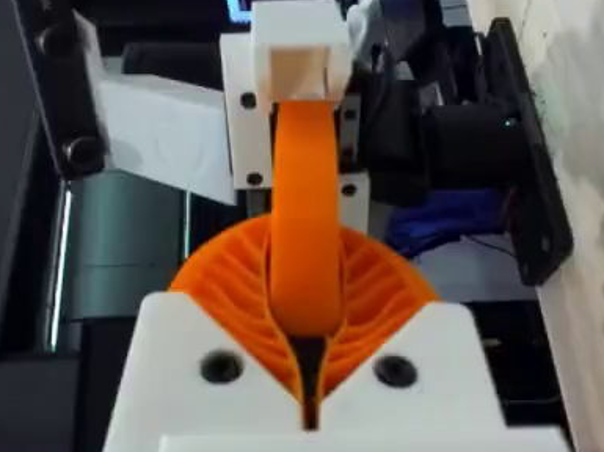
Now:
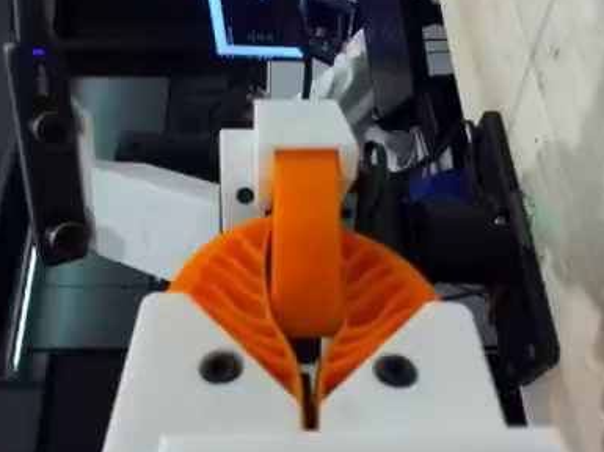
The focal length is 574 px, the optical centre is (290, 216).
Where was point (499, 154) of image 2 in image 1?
[509, 57]
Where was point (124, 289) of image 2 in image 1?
[153, 264]
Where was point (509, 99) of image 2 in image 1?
[518, 2]
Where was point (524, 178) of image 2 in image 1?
[534, 76]
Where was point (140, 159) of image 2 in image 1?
[147, 71]
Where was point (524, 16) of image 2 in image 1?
out of view
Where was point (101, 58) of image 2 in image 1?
[116, 35]
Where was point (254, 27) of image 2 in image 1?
out of view
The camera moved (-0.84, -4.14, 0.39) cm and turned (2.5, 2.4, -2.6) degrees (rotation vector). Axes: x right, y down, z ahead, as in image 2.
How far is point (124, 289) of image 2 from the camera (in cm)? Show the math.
Match in image 1: (153, 264)
Lens distortion: small
With the camera's turn undone = (153, 264) rotated by (-2.5, -2.4, 2.6) degrees = (124, 283)
Shift in y = 283 − 289 = -6 px, too small to triangulate
Estimated depth ≈ 426.2 cm
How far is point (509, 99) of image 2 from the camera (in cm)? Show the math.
Match in image 1: (518, 2)
Lens distortion: small
With the camera's turn undone = (518, 2) rotated by (-2.5, -2.4, 2.6) degrees = (496, 43)
Shift in y = 43 − 99 = -56 px
Pixels from centre = 43 − 216 = -173 px
Depth = (focal length × move down − pixels from centre × move ahead) / shift = (574 × (-4.14) − (-173) × 0.39) / (-56) = (-2376.36 − (-67.47)) / (-56) = -2308.89 / (-56) = 41.2 cm
